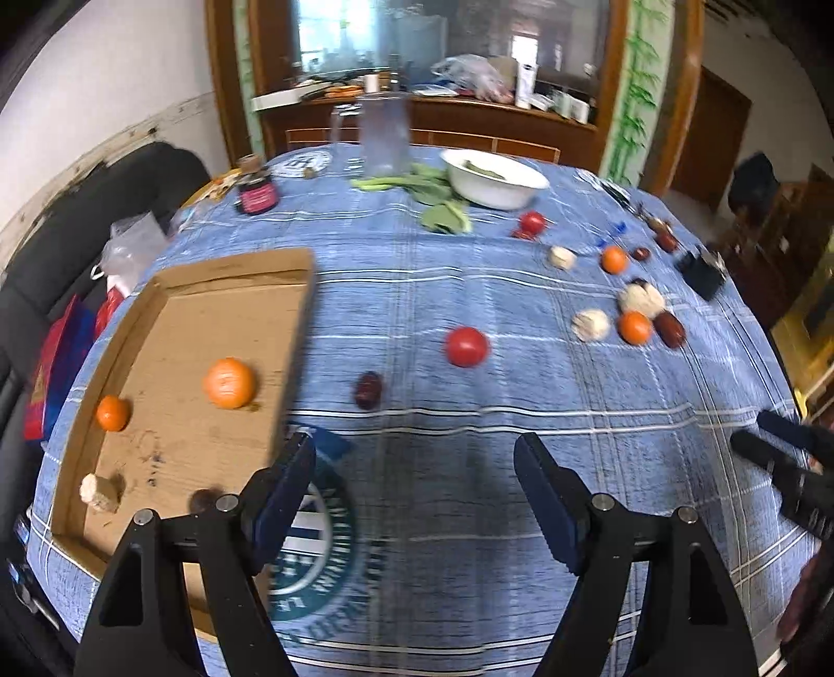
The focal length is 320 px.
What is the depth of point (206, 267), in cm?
26.8
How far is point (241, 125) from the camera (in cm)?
103.4
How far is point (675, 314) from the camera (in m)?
0.284
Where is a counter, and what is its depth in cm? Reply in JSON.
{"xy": [469, 292], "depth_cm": 28.8}
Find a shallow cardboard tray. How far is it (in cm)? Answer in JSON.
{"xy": [172, 365], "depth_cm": 22.9}
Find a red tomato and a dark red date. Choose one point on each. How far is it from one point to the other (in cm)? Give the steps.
Red tomato: at (467, 347), depth ≈ 22.6 cm
Dark red date: at (368, 391), depth ≈ 21.0 cm
Gap in the image plane ≈ 7.4 cm
Depth gap = 22.6 − 21.0 = 1.6 cm
Straight-line distance = √(gap in the image plane² + depth gap²) = √(7.4² + 1.6²) = 7.6 cm
